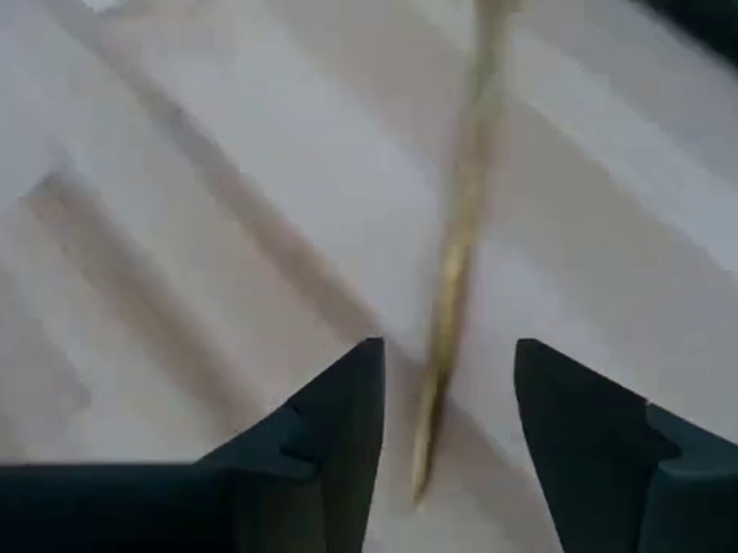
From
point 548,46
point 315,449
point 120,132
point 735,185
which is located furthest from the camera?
point 120,132

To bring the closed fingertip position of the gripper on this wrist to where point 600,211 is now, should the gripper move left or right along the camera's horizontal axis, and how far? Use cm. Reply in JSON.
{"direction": "right", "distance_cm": 5.3}

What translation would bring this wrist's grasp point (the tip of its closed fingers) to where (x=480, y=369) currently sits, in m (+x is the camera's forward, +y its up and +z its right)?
(0.043, -0.010, 0.014)

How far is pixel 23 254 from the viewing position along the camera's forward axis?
0.196m

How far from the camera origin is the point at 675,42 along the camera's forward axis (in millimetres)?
156

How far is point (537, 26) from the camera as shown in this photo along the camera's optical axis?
16.9 cm

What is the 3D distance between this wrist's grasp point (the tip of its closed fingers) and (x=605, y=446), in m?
0.044

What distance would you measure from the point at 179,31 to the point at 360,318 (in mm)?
138

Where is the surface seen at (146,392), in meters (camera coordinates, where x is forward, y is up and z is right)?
(0.173, -0.039, -0.073)

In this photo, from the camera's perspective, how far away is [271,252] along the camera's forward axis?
17.3 centimetres

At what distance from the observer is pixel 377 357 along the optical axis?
3.69 inches

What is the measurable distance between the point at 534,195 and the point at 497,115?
0.031m

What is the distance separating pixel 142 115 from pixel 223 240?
6.3cm

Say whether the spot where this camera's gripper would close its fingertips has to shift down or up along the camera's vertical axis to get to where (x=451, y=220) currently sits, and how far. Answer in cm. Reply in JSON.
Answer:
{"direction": "up", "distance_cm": 3.6}

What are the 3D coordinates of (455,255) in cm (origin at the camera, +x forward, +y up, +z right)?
(15.9, 0.7, 2.8)

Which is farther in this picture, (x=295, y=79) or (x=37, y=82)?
(x=37, y=82)

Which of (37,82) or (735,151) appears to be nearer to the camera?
(735,151)

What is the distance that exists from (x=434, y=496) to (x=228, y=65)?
0.169m

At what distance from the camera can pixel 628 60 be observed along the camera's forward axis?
6.25 inches

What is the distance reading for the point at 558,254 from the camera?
152 mm

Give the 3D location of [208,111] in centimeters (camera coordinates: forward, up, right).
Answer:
(19.1, 6.2, -5.9)

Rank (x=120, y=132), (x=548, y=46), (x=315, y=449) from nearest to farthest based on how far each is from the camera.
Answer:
(x=315, y=449) → (x=548, y=46) → (x=120, y=132)

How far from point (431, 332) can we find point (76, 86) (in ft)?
0.564

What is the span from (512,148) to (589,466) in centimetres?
11.8

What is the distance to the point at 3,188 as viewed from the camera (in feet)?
0.670

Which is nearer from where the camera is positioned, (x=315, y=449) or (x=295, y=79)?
(x=315, y=449)

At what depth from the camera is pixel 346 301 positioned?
6.44 inches
